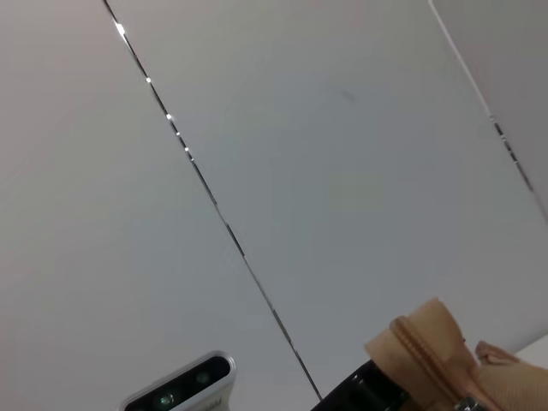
### Please determine how far apart the spot at column 432, row 217 and the spot at column 98, row 107 are. Measure in centimetres. Roughly is fine. Leave out the unit.
50

### Please determine how far apart the spot at column 387, row 311 and the spot at column 246, row 275 are. Measure in centimetres. Roughly is fine. Leave out the unit.
21

### Please determine how far apart the spot at column 503, row 343 and the spot at column 192, row 169 are. Measure in centimetres. Roughly is fine. Leave out the unit.
52

### Please report the distance between the lens and the spot at column 503, row 343. Measure in centimetres. Roughly is fine. Leave out the unit.
77

### what depth is the spot at column 387, row 311 at
Measure in centimetres. Roughly is fine. Leave out the unit.
75

### please estimate depth for the spot at column 50, row 88
Measure in centimetres. Roughly is fine. Leave out the unit.
70

### Give me the depth of the spot at column 98, row 107. Measure in centimetres. Roughly is fine. Leave out the unit.
70

